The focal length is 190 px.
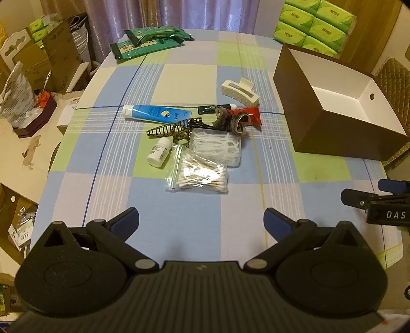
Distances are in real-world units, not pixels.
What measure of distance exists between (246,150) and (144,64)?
1.252ft

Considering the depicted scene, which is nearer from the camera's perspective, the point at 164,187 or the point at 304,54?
the point at 164,187

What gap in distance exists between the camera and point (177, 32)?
52.8cm

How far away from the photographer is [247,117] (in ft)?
1.008

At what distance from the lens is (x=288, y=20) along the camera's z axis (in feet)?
1.683

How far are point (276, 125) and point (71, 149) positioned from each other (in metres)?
0.438

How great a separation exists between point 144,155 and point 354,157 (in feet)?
1.536

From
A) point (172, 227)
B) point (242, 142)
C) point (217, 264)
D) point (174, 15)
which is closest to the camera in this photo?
point (217, 264)

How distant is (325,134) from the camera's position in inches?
11.43

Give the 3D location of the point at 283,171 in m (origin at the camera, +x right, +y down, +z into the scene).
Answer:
(0.149, 0.014, 0.325)

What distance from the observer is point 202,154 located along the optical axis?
315mm

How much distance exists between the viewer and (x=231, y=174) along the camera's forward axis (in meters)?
0.319

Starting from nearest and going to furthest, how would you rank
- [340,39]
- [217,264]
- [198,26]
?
1. [217,264]
2. [340,39]
3. [198,26]

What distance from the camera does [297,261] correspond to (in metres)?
0.056

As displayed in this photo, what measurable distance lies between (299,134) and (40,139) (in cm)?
101.9

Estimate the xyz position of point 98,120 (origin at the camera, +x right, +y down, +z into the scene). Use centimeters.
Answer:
(-22.9, -9.6, 37.2)

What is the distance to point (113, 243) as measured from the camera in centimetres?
7.1

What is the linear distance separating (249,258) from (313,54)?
19.25 inches

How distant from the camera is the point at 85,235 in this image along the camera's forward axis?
0.261ft

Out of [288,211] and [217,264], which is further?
[288,211]

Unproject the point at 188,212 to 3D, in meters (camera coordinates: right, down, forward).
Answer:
(-0.020, 0.073, 0.283)

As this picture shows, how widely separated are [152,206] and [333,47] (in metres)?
0.724

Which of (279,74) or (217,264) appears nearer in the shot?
(217,264)
